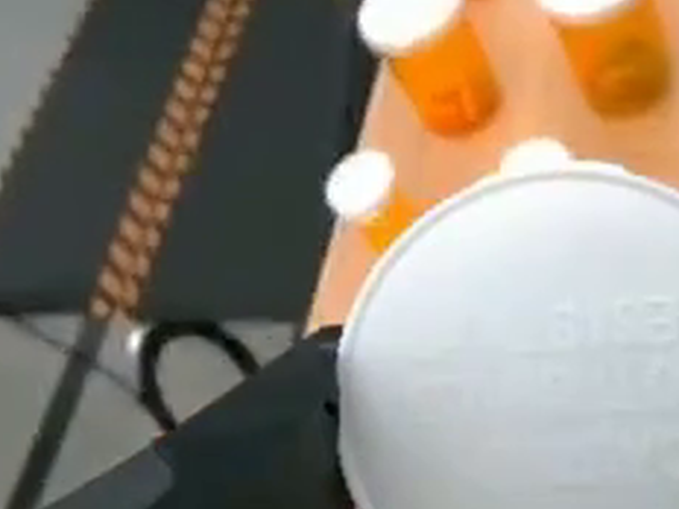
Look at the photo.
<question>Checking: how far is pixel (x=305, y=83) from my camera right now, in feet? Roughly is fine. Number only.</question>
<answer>7</answer>
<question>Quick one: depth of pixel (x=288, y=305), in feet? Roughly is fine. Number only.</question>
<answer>6</answer>
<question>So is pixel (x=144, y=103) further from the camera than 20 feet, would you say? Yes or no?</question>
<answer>no</answer>
